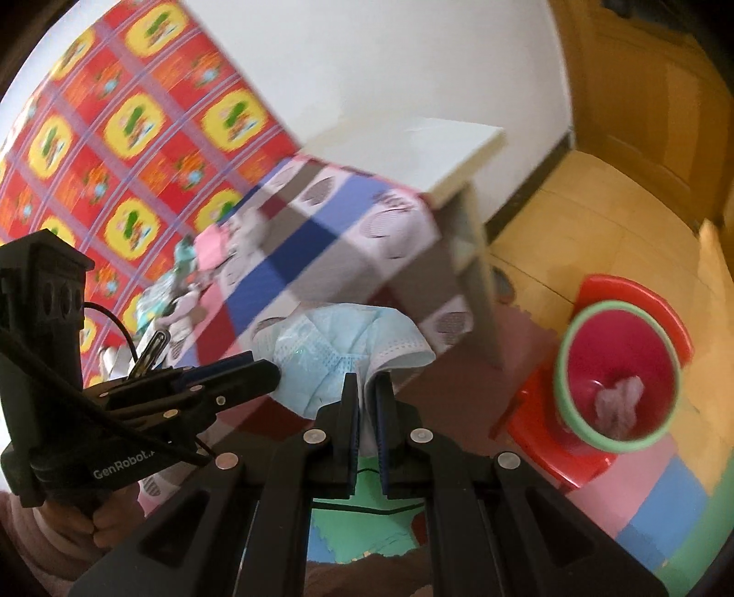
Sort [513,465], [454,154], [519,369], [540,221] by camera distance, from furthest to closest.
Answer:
1. [540,221]
2. [519,369]
3. [454,154]
4. [513,465]

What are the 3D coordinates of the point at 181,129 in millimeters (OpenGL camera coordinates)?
(-331, 314, -341)

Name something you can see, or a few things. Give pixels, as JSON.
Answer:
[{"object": "red bin", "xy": [617, 368]}]

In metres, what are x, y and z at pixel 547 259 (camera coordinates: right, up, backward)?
(0.667, 0.181, -0.892)

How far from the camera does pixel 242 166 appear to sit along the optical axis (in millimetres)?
452

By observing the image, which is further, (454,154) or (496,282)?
(496,282)

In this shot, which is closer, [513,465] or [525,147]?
[513,465]

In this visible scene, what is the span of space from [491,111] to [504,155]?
19.2 centimetres

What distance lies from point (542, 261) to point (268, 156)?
0.952 metres

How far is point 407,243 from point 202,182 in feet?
1.399

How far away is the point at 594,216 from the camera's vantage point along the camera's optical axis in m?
0.857

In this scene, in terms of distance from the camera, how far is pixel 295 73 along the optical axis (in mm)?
392

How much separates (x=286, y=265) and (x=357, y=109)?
1.482 ft

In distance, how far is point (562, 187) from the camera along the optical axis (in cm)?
99.5

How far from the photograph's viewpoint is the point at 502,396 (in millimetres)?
760

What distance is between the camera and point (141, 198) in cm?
36.3

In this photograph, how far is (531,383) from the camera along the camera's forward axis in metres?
0.529

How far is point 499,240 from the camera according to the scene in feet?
3.366
